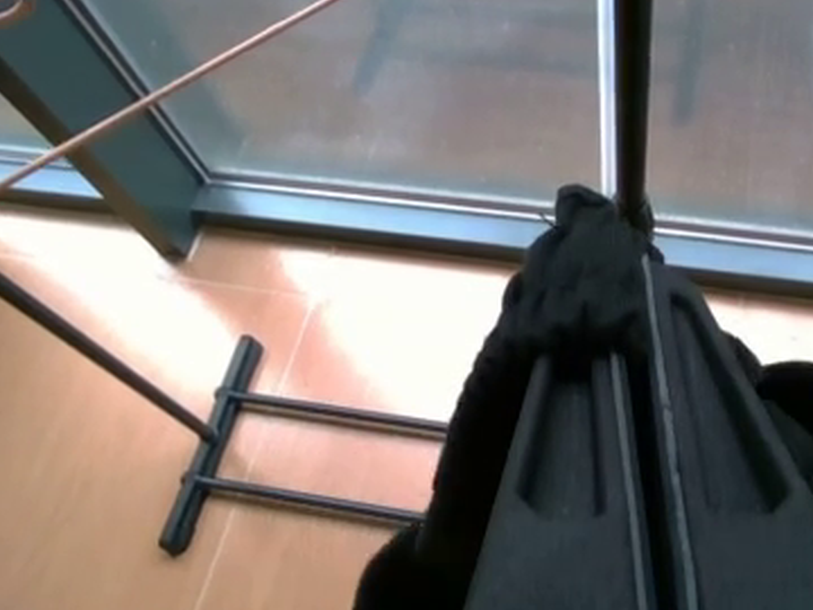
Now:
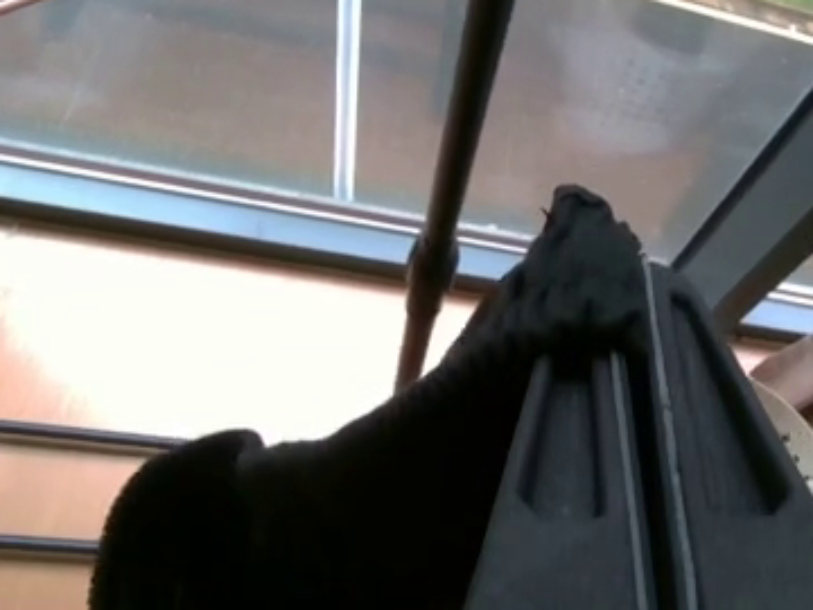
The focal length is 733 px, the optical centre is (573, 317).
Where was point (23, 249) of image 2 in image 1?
[340, 266]
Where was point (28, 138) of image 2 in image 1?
[342, 176]
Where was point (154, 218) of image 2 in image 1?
[435, 233]
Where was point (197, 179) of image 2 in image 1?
[468, 198]
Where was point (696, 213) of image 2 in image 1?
out of view
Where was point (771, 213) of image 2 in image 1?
out of view
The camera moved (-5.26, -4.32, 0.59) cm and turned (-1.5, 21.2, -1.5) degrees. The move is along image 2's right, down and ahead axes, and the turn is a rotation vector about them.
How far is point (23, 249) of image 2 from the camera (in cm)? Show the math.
Match in image 1: (340, 266)
Lens distortion: too large to triangulate
Depth by eye ≈ 114.6 cm
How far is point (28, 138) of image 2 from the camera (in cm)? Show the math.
Match in image 1: (342, 176)
Lens distortion: too large to triangulate
Depth by eye ≈ 114.4 cm
